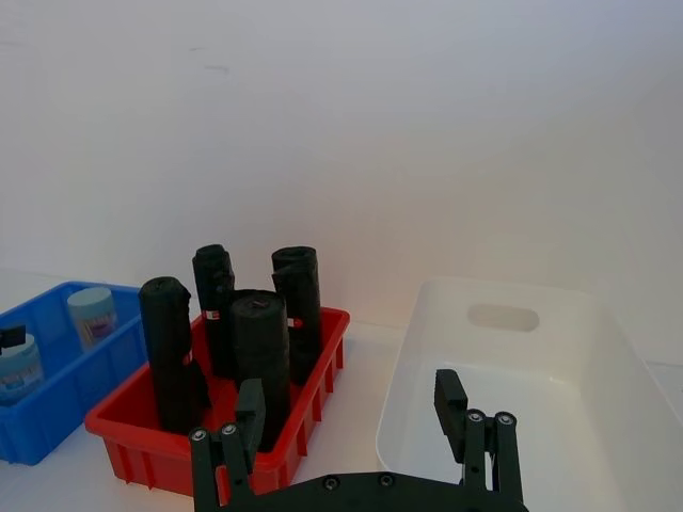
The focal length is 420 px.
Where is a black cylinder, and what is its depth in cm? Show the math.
Location: (181, 392)
Opposite edges: (148, 359), (191, 352)
Size in the image = √((191 − 148)² + (359 − 352)²) = 44 px
Real size ≈ 3.8 cm
Depth = focal length × real size / size in the image = 420 × 3.8 / 44 = 36.3 cm
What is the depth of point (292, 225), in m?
0.60
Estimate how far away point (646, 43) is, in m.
0.41
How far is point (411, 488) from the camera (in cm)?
10.9
